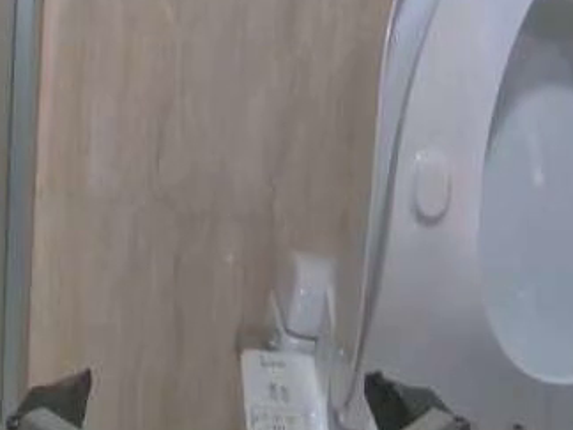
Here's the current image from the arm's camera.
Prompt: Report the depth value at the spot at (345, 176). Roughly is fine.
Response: About 831 mm from the camera.

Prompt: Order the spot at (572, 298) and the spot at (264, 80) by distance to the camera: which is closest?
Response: The spot at (572, 298) is closest.

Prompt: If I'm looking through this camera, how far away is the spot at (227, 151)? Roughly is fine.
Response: About 778 mm.

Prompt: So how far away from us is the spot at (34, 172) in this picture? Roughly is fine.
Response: Somewhere near 733 mm.

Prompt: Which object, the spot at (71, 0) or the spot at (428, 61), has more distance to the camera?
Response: The spot at (71, 0) lies farther out.

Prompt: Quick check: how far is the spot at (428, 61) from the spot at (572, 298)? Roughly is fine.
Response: About 235 mm apart.

